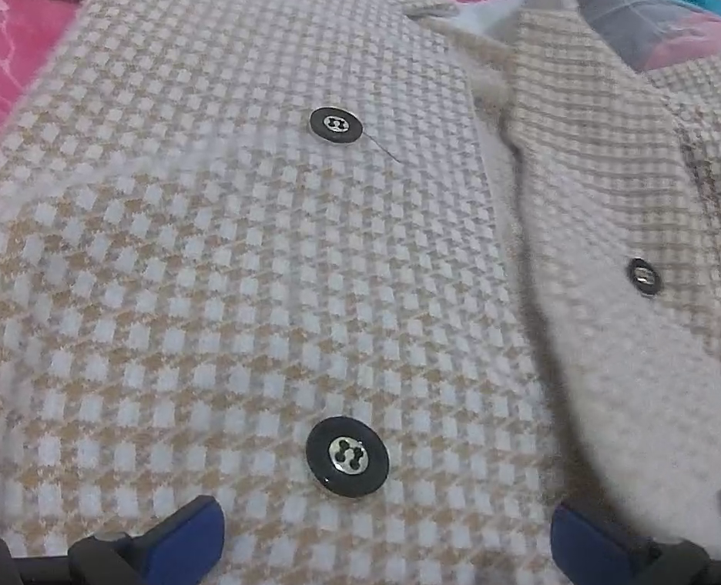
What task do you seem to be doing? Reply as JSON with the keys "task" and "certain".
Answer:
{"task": "handling or folding a garment", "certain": false}
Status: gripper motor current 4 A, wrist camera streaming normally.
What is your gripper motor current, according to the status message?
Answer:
4 A
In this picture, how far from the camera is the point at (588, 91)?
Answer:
The scene depth at the point at (588, 91) is 38.2 centimeters.
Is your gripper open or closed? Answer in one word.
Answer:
Open
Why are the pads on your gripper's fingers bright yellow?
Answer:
They aren't yellow; they're blue.
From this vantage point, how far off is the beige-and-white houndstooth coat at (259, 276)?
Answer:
The beige-and-white houndstooth coat at (259, 276) has a depth from the camera of 21.1 centimeters.
